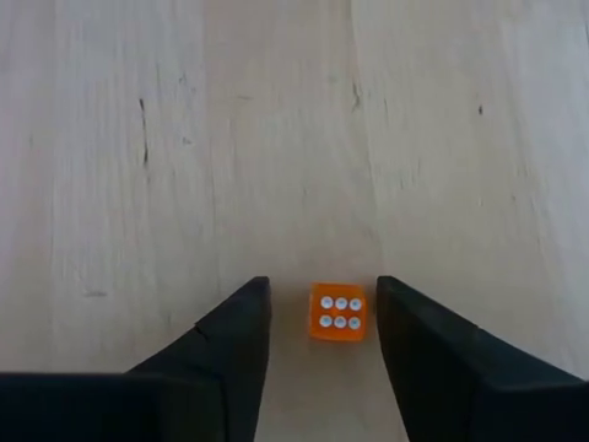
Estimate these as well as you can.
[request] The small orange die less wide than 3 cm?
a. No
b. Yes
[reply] b.
